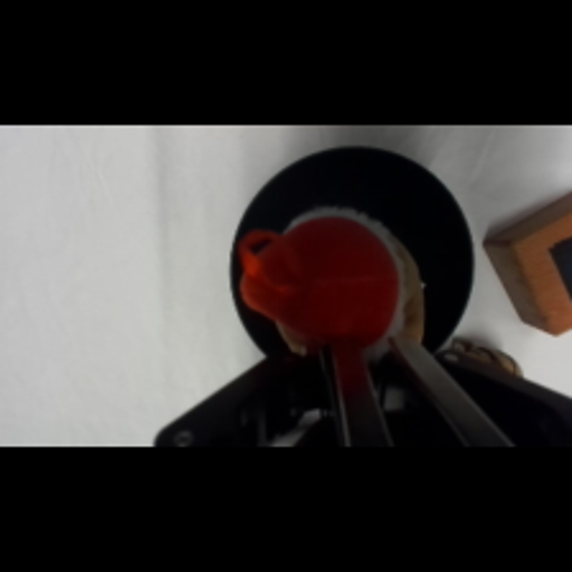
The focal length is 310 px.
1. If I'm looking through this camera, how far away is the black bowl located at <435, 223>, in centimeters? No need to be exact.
24 centimeters
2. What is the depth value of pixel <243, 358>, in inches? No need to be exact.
12 inches
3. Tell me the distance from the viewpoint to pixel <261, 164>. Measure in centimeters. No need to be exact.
28 centimeters
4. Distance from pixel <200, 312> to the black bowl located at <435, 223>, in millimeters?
221 millimeters
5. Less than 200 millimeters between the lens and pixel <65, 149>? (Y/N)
N
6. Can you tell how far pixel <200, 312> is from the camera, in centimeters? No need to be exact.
30 centimeters
